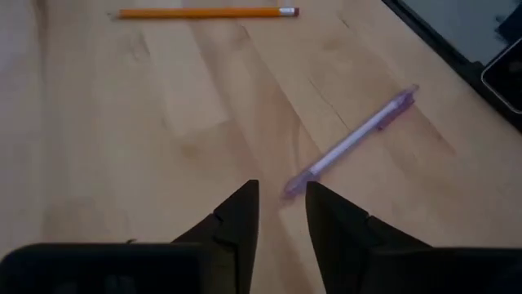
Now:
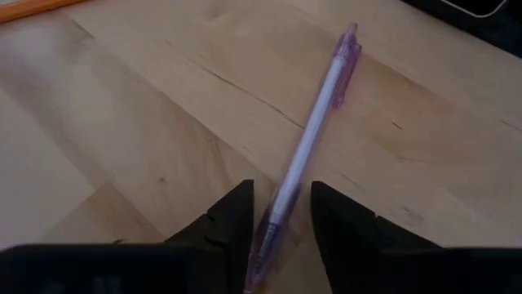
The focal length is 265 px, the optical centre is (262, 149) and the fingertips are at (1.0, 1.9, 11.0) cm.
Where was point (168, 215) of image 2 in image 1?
[262, 156]
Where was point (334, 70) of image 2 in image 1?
[388, 108]
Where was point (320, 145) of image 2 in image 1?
[359, 149]
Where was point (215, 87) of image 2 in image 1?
[310, 93]
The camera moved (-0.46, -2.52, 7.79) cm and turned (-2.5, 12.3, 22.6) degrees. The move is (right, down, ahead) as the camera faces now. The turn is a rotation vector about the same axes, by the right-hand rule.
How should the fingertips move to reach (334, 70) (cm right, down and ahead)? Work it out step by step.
Same point in image 1: (388, 108)
Lens distortion: small
Without the rotation = (388, 108) rotated by (2.5, -12.3, -22.6) degrees = (301, 67)
Shift in x = 301 - 334 = -33 px
Pixels from centre = 301 - 262 = 39 px
Depth = (focal length * move right - pixels from centre * move ahead) / shift = (265 * (-0.46) - 39 * 7.79) / (-33) = (-121.9 - 303.81) / (-33) = -425.71 / (-33) = 12.9 cm
Right of the camera = (x - centre x) * depth / focal length = (334 - 262) * 12.9 / 265 = 3.5 cm
Down from the camera = (y - centre y) * depth / focal length = (70 - 149) * 12.9 / 265 = -3.8 cm
Offset = (right, down, depth) - fingertips = (3.5, -3.8, 12.9) - (1.0, 1.9, 11.0) = (2.5, -5.7, 1.9) cm
Between the fingers? no
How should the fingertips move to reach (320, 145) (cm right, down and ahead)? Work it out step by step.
Same point in image 1: (359, 149)
Lens distortion: small
Without the rotation = (359, 149) rotated by (2.5, -12.3, -22.6) degrees = (291, 113)
Shift in y = 113 - 145 = -32 px
Pixels from centre = 113 - 149 = -36 px
Depth = (focal length * move down - pixels from centre * move ahead) / shift = (265 * (-2.52) - (-36) * 7.79) / (-32) = (-667.8 - (-280.44)) / (-32) = -387.36 / (-32) = 12.1 cm
Right of the camera = (x - centre x) * depth / focal length = (320 - 262) * 12.1 / 265 = 2.6 cm
Down from the camera = (y - centre y) * depth / focal length = (145 - 149) * 12.1 / 265 = -0.2 cm
Offset = (right, down, depth) - fingertips = (2.6, -0.2, 12.1) - (1.0, 1.9, 11.0) = (1.6, -2.1, 1.1) cm
Between the fingers? no
